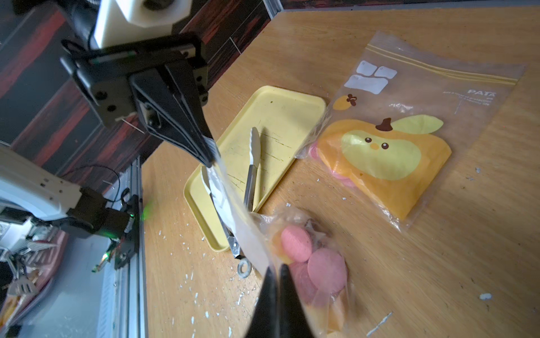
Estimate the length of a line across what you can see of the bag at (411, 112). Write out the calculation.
True span: about 17.3 cm
Edges: (353, 71), (465, 151)
Span in pixels = sqrt((465 - 353)^2 + (151 - 71)^2) = 138 px
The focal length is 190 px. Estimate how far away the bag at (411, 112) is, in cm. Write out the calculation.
Depth = focal length * true span / span in pixels = 190 * 17.3 / 138 = 23.8 cm
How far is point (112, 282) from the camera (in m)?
0.435
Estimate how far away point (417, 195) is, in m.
0.195
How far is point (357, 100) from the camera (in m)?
0.269
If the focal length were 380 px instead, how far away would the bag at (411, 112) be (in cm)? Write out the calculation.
Depth = focal length * true span / span in pixels = 380 * 17.3 / 138 = 47.6 cm
